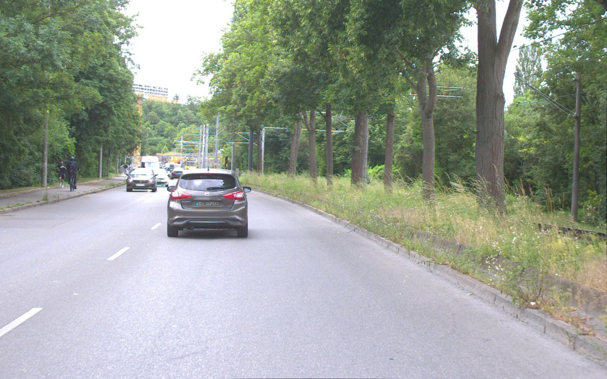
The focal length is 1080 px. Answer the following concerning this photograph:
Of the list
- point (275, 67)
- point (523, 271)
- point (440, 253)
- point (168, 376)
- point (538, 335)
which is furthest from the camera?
point (275, 67)

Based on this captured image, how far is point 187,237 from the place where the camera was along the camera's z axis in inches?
922

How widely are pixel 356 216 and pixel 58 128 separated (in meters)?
34.6

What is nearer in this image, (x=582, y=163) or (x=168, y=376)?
(x=168, y=376)

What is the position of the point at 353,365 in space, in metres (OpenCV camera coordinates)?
(0.41, 1.38, 8.38)

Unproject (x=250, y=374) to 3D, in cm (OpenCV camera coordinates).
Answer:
(-38, 138, 794)

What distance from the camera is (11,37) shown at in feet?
110

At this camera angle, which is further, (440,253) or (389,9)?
(389,9)

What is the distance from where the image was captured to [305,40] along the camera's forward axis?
25.7 m

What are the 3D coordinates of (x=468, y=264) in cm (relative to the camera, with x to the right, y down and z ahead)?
(233, 110, 1513)

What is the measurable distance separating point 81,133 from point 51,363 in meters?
66.3

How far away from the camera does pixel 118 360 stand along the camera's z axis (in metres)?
8.46

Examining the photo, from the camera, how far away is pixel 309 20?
26053 millimetres

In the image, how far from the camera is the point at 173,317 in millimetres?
10967

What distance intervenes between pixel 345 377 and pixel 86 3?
3740cm

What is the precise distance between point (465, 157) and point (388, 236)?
2162 inches

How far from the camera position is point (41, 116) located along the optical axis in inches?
1889

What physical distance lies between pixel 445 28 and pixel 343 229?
5939 mm

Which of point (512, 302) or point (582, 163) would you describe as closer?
point (512, 302)

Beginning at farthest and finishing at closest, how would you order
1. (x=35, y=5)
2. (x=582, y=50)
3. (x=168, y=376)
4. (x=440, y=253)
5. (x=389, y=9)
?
1. (x=582, y=50)
2. (x=35, y=5)
3. (x=389, y=9)
4. (x=440, y=253)
5. (x=168, y=376)

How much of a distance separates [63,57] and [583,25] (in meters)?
30.7

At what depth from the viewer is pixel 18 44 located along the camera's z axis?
33732 millimetres

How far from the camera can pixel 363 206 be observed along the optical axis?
31.5 meters
